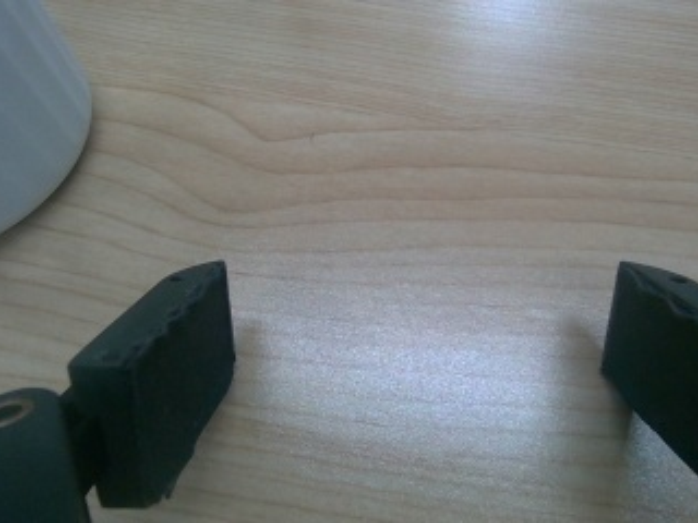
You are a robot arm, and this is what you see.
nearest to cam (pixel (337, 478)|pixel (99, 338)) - pixel (99, 338)
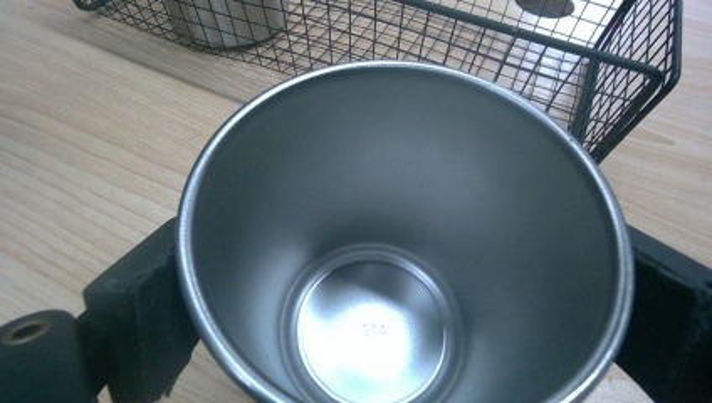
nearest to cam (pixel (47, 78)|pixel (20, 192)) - pixel (20, 192)
